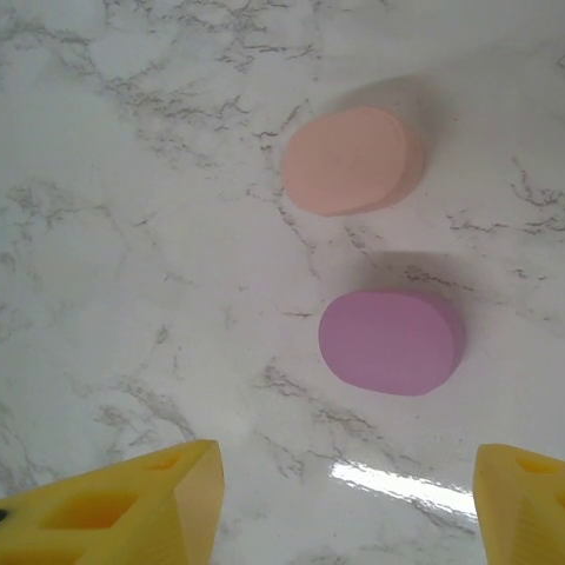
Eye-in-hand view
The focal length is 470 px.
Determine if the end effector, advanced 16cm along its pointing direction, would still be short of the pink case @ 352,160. No.
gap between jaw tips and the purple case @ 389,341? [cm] About 9.1cm straight-line.
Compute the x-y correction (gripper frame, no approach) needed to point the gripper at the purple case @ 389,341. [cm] Move the gripper 1.6cm to the right and 2.6cm down.
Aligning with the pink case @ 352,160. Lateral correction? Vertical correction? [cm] It needs 0.1cm to the right and 3.7cm up.
